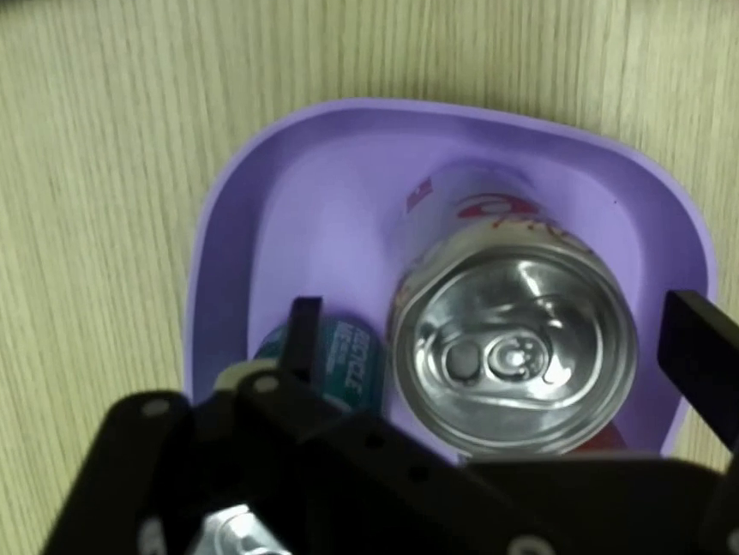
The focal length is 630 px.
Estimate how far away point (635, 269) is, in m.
0.241
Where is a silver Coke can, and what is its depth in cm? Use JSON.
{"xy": [512, 330], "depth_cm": 14.2}
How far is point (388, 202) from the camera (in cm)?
23.9
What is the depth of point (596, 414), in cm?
14.5
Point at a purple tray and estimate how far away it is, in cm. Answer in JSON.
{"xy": [303, 210], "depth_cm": 24.2}
